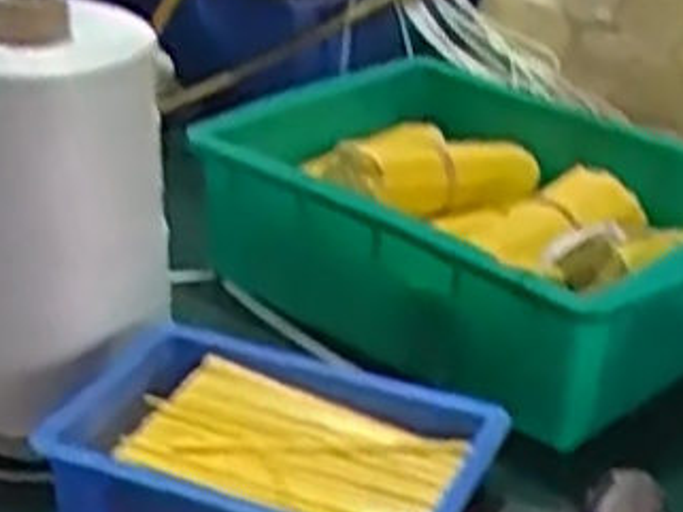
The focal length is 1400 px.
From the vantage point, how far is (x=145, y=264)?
57.1 cm

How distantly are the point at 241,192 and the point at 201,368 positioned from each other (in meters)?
0.15

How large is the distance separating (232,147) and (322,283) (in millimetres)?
78

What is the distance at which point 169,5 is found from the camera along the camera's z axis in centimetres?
80.8

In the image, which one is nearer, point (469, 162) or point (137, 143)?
point (137, 143)

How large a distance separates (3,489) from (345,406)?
0.459 feet

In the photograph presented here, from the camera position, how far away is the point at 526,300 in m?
0.56

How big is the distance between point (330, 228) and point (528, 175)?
0.438ft

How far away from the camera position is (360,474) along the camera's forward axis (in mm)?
493

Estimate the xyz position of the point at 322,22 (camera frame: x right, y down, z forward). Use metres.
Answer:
(-0.012, -0.140, 0.842)

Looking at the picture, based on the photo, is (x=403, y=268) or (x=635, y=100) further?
(x=635, y=100)

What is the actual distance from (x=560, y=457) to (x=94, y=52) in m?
0.24

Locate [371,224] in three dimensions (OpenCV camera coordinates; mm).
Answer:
(13, -14, 606)

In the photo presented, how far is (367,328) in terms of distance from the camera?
2.028ft

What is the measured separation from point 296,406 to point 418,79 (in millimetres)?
305

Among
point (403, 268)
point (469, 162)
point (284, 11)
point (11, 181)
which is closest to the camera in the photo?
point (11, 181)

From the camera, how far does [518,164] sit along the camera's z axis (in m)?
0.71

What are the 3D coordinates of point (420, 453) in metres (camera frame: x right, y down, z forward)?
(0.028, 0.070, 0.495)

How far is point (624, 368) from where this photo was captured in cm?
58.3

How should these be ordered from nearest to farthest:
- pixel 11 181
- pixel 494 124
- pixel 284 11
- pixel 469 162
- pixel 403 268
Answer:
pixel 11 181
pixel 403 268
pixel 469 162
pixel 494 124
pixel 284 11

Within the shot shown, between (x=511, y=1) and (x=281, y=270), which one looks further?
(x=511, y=1)

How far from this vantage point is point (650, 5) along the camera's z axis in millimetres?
778

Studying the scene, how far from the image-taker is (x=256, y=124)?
69.3 centimetres
